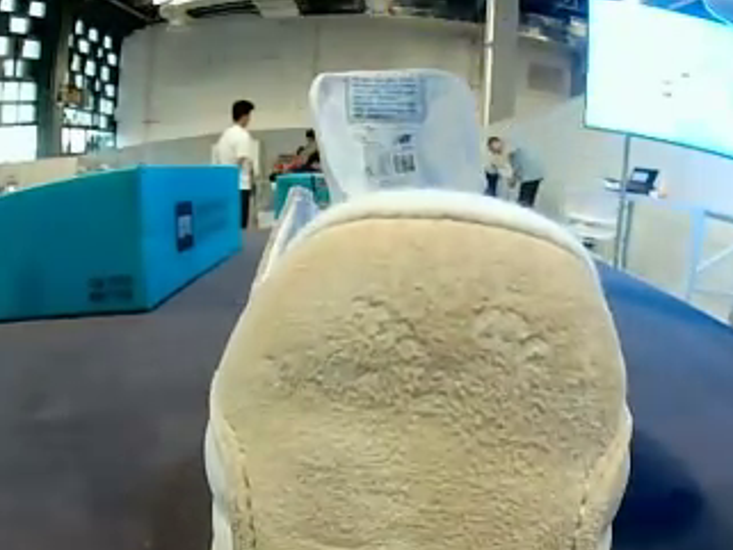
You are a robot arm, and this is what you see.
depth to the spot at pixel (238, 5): 594.5 cm
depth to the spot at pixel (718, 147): 160.5 cm
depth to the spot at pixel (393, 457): 7.0 cm
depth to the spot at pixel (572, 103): 482.9 cm
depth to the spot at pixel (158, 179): 45.0 cm
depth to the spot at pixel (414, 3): 600.5 cm
